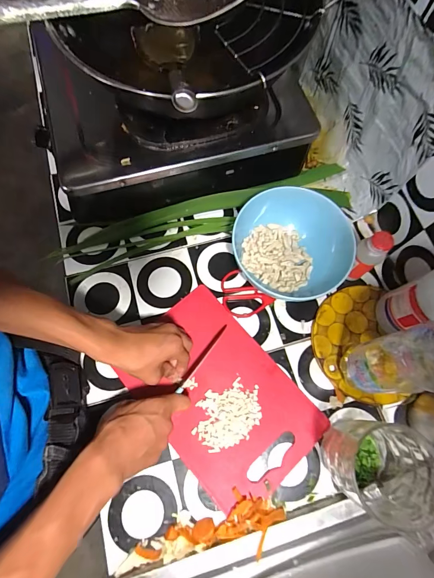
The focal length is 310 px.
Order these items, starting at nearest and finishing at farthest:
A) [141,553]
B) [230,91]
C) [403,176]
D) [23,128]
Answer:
[230,91] < [141,553] < [403,176] < [23,128]

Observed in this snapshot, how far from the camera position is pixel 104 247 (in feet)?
1.677

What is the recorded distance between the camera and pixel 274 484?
1.315 ft

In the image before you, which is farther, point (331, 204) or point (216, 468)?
point (331, 204)

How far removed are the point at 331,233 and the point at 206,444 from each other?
1.144ft

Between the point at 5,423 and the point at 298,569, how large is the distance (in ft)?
1.431

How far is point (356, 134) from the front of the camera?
505 mm

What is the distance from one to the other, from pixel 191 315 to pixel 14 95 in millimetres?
1732

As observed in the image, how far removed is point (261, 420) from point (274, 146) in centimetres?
38.2

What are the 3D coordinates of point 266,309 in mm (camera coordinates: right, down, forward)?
(75, 32, 479)

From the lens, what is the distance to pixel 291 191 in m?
0.464

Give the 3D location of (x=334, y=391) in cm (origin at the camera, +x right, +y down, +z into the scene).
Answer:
(16.7, 14.5, 44.1)

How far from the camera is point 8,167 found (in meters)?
1.459

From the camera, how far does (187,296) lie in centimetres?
48.4

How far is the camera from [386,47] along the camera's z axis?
1.302 feet

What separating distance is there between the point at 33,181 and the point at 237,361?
145.5 cm

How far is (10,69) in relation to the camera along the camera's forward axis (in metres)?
1.519

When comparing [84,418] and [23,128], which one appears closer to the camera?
[84,418]

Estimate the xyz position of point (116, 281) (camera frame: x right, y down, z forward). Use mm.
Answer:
(-158, -11, 492)

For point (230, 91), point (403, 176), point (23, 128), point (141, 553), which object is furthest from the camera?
point (23, 128)

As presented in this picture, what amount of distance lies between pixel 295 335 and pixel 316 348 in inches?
1.35

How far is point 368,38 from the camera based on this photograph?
0.426 m
